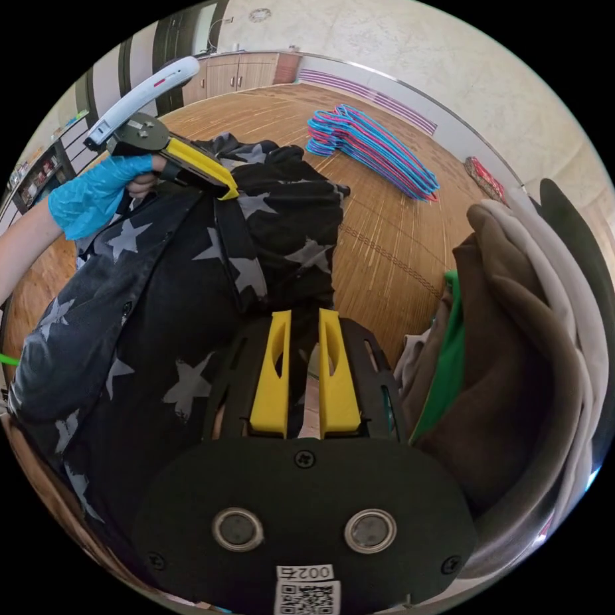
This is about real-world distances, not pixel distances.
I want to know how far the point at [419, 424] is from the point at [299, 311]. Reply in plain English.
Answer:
Around 0.182 m, point to point.
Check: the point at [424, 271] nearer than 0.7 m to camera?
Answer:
yes
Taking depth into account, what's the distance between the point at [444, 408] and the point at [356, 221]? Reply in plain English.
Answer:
Close to 0.323 m.
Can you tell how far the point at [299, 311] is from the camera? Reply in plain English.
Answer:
That's 0.222 m.
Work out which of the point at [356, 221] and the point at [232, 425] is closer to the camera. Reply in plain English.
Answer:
the point at [232, 425]
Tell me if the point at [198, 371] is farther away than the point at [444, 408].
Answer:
yes
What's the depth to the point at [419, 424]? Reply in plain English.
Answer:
It's 0.143 m away.
